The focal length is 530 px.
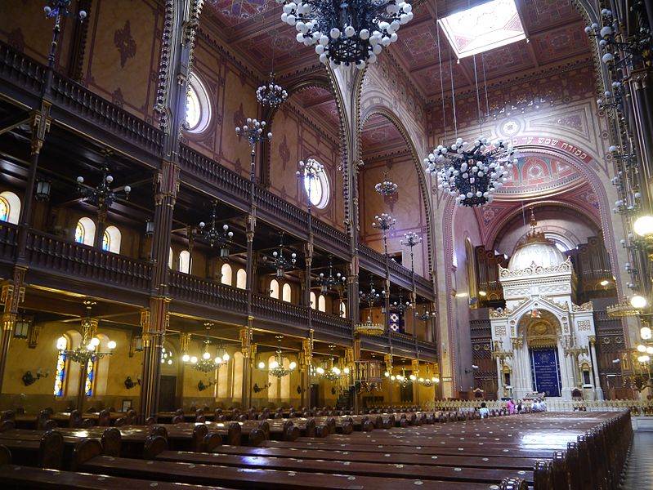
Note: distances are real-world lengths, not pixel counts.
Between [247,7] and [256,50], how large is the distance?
7.95 feet

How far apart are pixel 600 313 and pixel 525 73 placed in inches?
540

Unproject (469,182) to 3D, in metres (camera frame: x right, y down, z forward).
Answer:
(4.20, -1.84, 15.46)

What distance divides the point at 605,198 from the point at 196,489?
2751 cm

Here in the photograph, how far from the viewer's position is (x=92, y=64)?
1622cm

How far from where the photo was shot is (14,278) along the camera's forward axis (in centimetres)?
1016

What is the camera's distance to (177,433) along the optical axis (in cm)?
623

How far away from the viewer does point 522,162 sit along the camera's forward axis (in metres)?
33.5

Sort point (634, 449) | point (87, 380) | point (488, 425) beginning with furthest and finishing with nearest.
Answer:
point (87, 380)
point (634, 449)
point (488, 425)

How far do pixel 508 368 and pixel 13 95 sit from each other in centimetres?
2798

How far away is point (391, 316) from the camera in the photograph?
3167cm

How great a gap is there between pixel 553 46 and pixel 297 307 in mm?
19275

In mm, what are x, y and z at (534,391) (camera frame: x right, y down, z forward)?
(11835, 8363, 30000)

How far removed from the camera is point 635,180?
13.3 m

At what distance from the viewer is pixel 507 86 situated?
2923 cm

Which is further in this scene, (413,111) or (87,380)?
(413,111)

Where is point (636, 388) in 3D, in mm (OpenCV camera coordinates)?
(13777, 6380, 23406)

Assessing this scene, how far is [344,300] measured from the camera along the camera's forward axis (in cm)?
2847

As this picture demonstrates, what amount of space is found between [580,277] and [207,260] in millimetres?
23798

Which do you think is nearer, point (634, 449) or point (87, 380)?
point (634, 449)

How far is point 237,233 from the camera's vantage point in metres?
19.5

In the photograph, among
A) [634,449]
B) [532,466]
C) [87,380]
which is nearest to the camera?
[532,466]

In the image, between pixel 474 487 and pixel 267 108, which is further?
pixel 267 108
